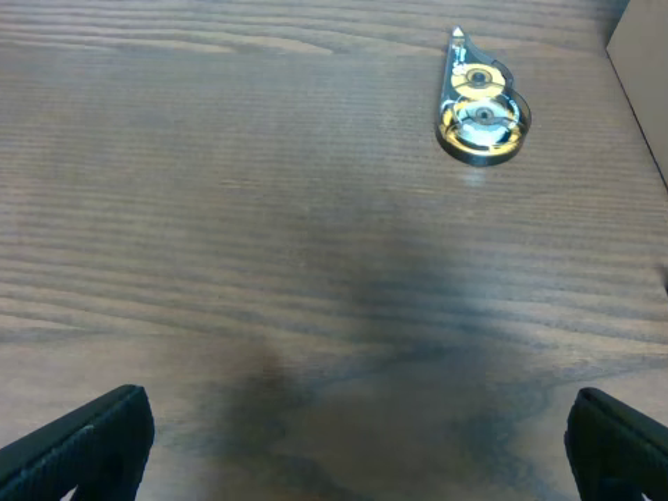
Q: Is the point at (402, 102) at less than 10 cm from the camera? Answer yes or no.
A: No
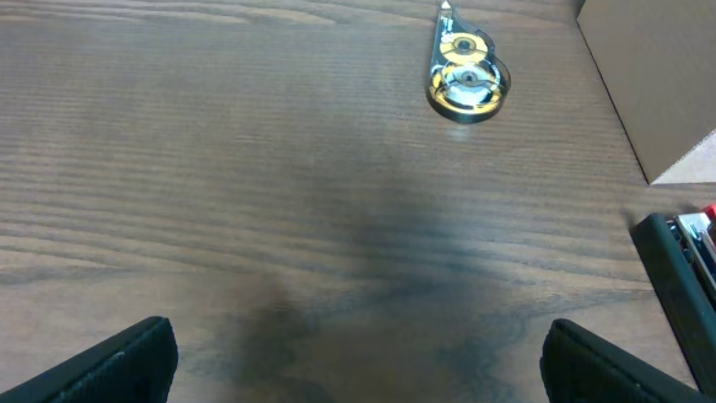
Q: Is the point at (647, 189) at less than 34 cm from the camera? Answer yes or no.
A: Yes
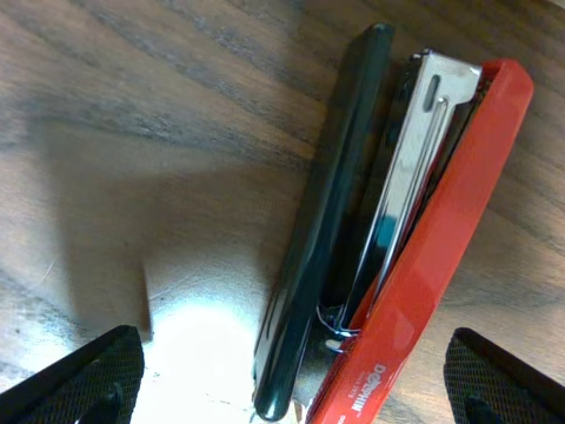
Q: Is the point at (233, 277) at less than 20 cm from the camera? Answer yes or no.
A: Yes
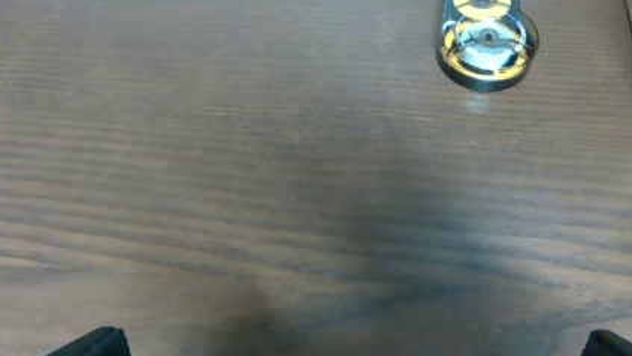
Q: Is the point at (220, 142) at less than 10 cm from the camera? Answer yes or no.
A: No
